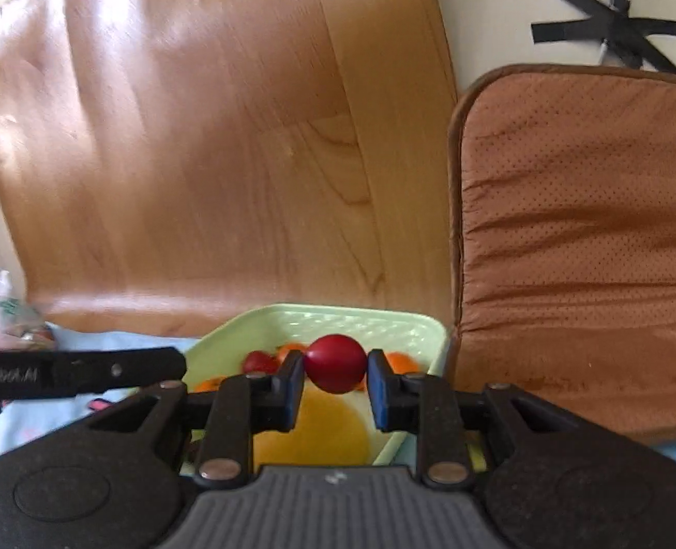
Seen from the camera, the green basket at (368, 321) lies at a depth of 28.4 cm.
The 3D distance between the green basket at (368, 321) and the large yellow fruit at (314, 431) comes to 12.6 cm.
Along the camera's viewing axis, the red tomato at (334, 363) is 13.6 cm out.
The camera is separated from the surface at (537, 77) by 24.9 cm.
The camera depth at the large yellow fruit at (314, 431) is 16.9 cm.
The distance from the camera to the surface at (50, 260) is 52.6 cm.
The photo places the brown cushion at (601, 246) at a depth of 28.3 cm.
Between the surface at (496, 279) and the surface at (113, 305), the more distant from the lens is the surface at (113, 305).
